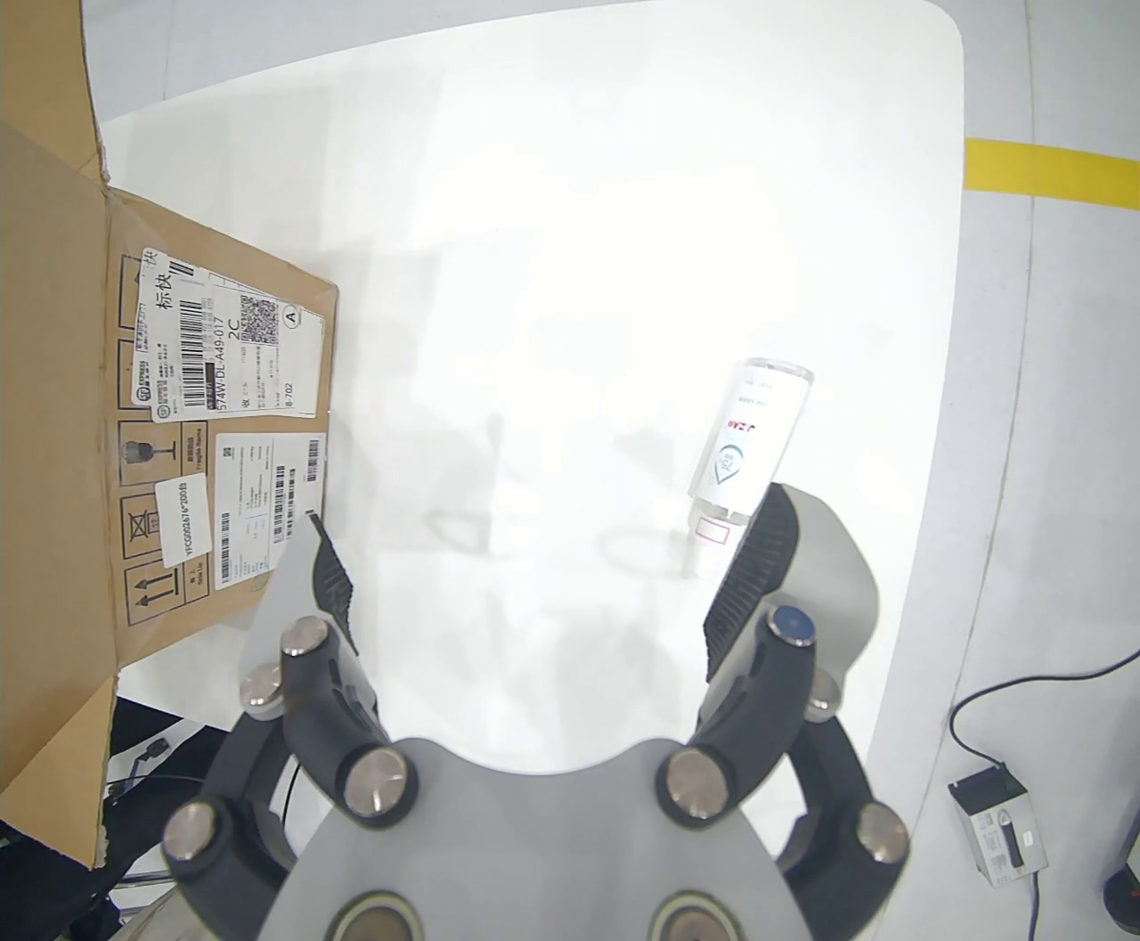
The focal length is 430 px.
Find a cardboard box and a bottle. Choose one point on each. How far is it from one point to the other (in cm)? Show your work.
Cardboard box: pixel (81, 557), depth ≈ 18.4 cm
Bottle: pixel (750, 439), depth ≈ 24.7 cm
Gap in the image plane ≈ 33.3 cm
Depth gap = 24.7 - 18.4 = 6.3 cm
Straight-line distance = √(gap in the image plane² + depth gap²) = √(33.3² + 6.3²) = 33.9 cm
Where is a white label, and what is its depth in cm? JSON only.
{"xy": [267, 478], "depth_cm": 29.0}
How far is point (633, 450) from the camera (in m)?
0.300
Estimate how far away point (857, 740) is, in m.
0.291
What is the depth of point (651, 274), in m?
0.282
